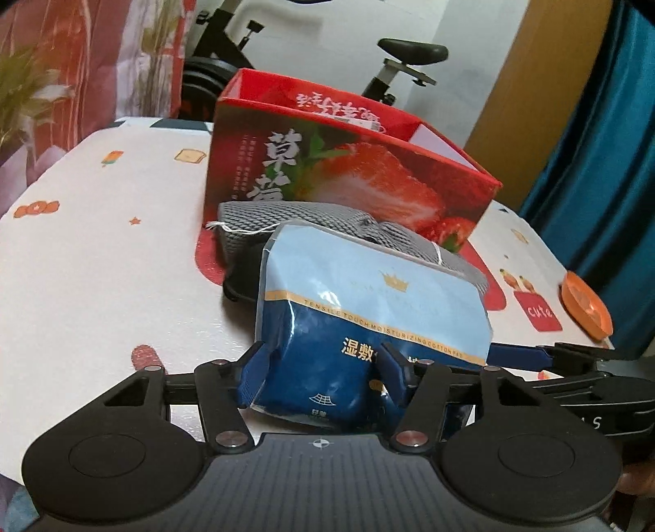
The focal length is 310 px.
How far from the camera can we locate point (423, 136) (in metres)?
0.438

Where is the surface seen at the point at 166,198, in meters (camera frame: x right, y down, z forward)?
(-0.169, -0.085, 0.296)

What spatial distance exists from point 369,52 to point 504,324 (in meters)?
1.212

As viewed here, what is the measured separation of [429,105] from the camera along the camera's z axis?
102.4 centimetres

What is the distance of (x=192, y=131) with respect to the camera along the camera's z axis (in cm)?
45.1

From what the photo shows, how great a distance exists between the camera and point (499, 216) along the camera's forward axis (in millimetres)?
619

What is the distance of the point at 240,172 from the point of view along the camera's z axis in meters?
0.247

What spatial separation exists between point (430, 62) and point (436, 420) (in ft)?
3.471

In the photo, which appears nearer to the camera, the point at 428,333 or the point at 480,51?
the point at 428,333

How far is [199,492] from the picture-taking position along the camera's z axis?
0.138ft

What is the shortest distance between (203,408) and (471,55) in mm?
1191

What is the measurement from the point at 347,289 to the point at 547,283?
491 mm

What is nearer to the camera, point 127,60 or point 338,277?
point 338,277

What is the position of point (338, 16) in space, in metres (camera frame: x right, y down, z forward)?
(0.066, -1.038, 0.895)

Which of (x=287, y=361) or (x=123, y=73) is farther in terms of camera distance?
(x=123, y=73)

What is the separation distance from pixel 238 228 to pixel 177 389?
16.3cm

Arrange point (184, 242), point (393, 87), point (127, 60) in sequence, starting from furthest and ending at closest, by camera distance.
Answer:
point (393, 87)
point (127, 60)
point (184, 242)

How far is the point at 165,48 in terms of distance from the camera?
19.65 inches

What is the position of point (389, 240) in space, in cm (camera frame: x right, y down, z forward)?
(6.3, -3.3, 28.1)

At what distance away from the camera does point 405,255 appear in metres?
0.214

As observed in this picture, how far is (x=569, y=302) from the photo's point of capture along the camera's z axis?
39.8 cm

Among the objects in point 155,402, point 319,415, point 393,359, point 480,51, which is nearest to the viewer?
point 155,402

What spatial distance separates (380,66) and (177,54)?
849mm
